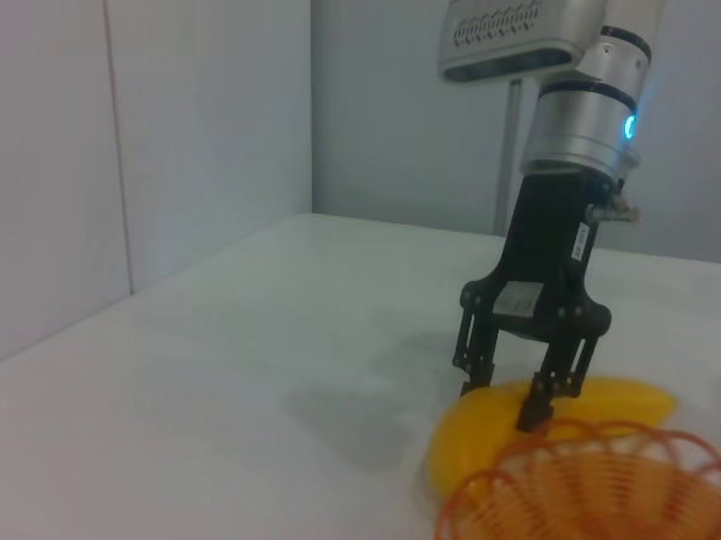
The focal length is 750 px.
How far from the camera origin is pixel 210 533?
358 millimetres

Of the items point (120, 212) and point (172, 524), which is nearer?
point (172, 524)

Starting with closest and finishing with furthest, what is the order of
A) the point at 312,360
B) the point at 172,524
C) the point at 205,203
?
the point at 172,524 → the point at 312,360 → the point at 205,203

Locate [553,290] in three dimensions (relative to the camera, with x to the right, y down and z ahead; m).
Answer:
(0.101, 0.011, 0.395)

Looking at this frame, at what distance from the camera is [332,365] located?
530 mm

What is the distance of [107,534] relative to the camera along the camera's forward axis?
0.356 m

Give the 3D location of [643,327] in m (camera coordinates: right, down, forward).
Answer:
(0.226, 0.046, 0.610)

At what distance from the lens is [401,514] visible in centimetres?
37.4

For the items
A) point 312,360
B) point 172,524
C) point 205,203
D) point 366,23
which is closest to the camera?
point 172,524

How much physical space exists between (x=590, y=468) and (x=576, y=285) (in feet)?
0.303

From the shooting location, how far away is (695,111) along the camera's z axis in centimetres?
78.2

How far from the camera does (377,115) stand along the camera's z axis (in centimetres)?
90.4

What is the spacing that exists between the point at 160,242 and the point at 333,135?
0.331 metres

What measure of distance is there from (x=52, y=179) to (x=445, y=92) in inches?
18.64

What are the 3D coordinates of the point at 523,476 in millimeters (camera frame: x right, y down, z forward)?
(80, 102, 372)

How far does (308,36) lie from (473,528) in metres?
0.686

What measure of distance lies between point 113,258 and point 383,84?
41.3 centimetres

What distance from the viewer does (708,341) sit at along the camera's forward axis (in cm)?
58.4

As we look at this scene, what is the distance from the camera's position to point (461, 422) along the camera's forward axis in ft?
1.316

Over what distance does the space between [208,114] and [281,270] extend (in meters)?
0.166

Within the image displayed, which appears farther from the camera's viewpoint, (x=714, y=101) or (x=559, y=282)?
(x=714, y=101)

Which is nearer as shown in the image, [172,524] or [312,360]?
[172,524]

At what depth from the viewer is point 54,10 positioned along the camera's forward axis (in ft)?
1.726
